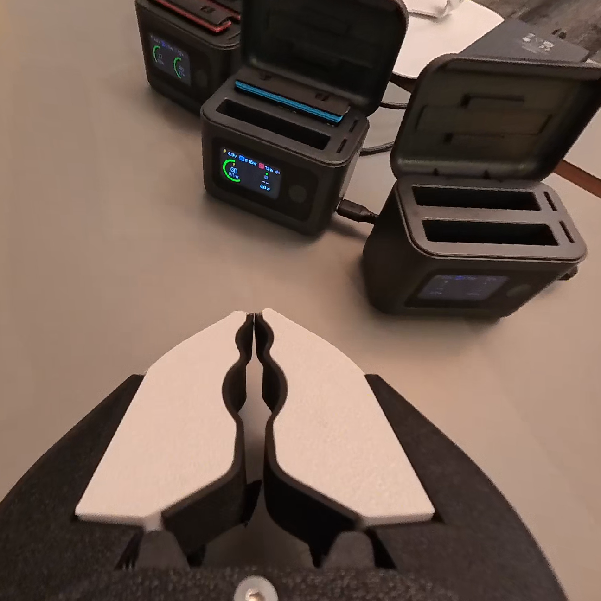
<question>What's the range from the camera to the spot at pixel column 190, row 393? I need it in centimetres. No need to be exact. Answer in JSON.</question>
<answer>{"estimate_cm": 9}</answer>
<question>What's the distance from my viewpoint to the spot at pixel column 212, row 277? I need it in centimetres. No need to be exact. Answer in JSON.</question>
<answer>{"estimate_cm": 19}</answer>
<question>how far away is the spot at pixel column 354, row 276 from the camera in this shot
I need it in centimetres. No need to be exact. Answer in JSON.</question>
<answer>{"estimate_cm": 21}</answer>
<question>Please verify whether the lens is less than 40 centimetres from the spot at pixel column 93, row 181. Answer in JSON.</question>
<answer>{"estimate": true}</answer>
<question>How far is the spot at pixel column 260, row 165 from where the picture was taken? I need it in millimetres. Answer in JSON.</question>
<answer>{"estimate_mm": 188}</answer>
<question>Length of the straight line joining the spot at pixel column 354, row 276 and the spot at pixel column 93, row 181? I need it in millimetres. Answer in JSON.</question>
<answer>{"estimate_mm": 159}</answer>
